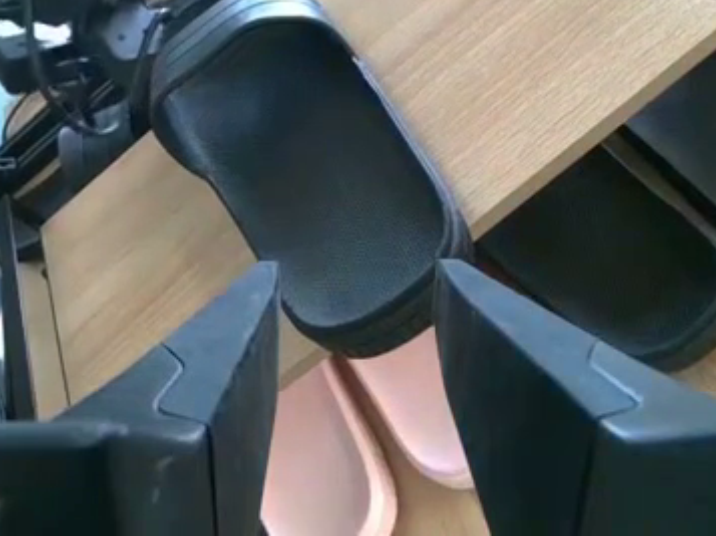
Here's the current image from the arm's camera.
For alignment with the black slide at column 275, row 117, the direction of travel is left.
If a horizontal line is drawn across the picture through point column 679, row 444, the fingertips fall above it.
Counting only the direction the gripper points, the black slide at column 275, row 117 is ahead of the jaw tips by 19.1 cm.
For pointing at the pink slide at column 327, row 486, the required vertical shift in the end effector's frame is down.
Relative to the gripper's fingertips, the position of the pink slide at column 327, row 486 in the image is lower.
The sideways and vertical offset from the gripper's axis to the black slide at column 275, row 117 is 2.3 cm to the left and 2.4 cm down.
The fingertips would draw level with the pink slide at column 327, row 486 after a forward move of 18.5 cm.
